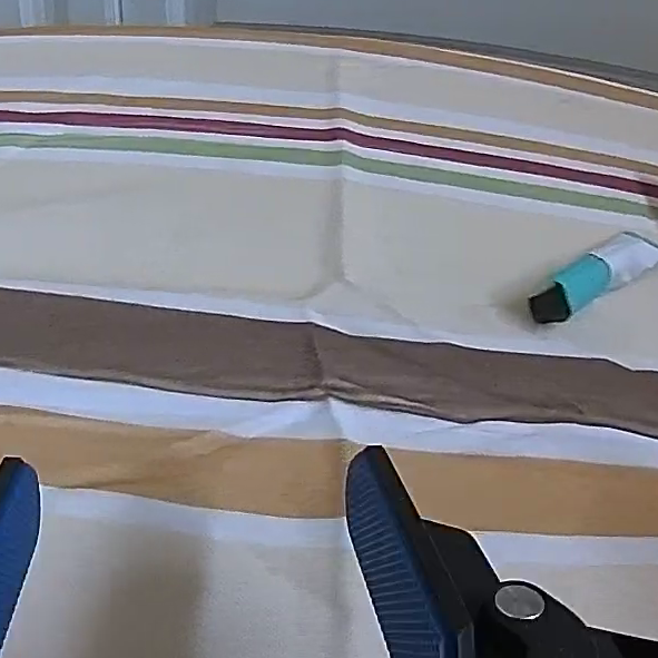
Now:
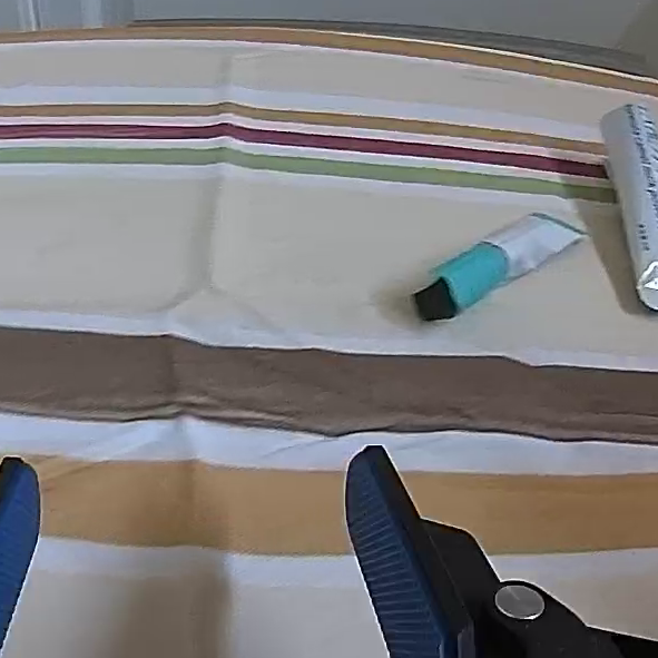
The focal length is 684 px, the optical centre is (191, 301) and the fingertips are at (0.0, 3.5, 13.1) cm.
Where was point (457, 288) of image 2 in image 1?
[570, 294]
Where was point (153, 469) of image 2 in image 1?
[301, 447]
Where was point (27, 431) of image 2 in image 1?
[176, 407]
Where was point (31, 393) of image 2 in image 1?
[178, 371]
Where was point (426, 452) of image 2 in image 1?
[546, 441]
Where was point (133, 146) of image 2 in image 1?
[251, 143]
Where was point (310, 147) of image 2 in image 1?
[420, 156]
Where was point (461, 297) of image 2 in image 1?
[573, 303]
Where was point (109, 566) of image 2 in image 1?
[263, 536]
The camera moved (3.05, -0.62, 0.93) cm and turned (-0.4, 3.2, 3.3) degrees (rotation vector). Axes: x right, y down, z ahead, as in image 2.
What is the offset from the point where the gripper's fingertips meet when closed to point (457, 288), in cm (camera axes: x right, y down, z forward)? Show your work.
In image 1: (570, 294)
Lens distortion: too large to triangulate
Depth by eye ≈ 18.5 cm
Right of the camera ≈ 7.6 cm
Down from the camera ≈ -0.4 cm
From the fingertips = (right, down, depth) − fingertips = (7.6, -0.4, 18.5) − (0.0, 3.5, 13.1) = (7.6, -3.9, 5.4) cm
Between the fingers? no
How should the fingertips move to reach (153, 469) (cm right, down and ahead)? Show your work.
In image 1: (301, 447)
Lens distortion: small
Corrected for the turn = (301, 447) rotated by (0.4, -3.2, -3.3) degrees = (270, 435)
Disparity in x = 270 − 153 = 117 px
Pixels from centre = 270 − 191 = 79 px
Depth = (focal length × move right − pixels from centre × move ahead) / disparity = (684 × 3.05 − 79 × 0.93) / 117 = (2086.2 − 73.47) / 117 = 2012.73 / 117 = 17.2 cm
Right of the camera = (x − centre x) × depth / focal length = (153 − 191) × 17.2 / 684 = -1.0 cm
Down from the camera = (y − centre y) × depth / focal length = (469 − 301) × 17.2 / 684 = 4.2 cm
From the fingertips = (right, down, depth) − fingertips = (-1.0, 4.2, 17.2) − (0.0, 3.5, 13.1) = (-1.0, 0.7, 4.1) cm
Between the fingers? no
